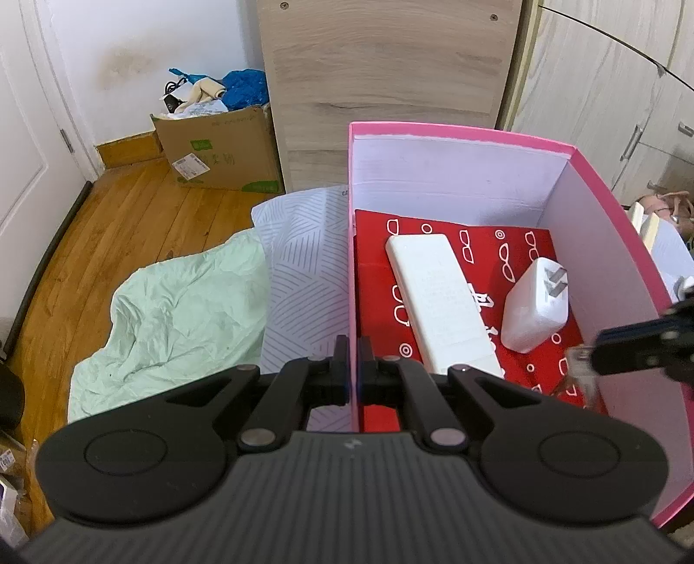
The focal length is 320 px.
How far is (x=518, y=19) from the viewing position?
37.7 centimetres

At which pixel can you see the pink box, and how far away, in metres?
(615, 225), 0.184 metres

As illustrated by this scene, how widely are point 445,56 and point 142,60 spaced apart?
927 millimetres

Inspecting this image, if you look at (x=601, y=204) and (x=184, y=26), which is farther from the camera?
(x=184, y=26)

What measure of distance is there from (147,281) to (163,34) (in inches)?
29.49

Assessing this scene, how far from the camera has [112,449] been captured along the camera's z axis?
4.6 centimetres

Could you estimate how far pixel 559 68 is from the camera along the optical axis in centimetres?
41.7

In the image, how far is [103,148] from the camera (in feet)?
3.122

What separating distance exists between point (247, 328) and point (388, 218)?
43.9cm

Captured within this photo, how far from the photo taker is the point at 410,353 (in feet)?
0.669

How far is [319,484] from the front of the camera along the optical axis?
47 mm

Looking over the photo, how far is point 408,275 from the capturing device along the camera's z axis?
0.743 feet

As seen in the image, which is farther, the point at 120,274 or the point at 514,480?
the point at 120,274

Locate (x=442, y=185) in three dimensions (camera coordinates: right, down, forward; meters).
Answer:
(0.079, -0.074, 0.265)

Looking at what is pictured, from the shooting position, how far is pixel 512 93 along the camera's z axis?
49.5 centimetres

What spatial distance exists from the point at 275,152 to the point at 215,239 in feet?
0.874

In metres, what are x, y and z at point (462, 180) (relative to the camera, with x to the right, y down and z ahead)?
(0.096, -0.078, 0.260)

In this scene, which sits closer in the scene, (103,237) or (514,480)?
(514,480)
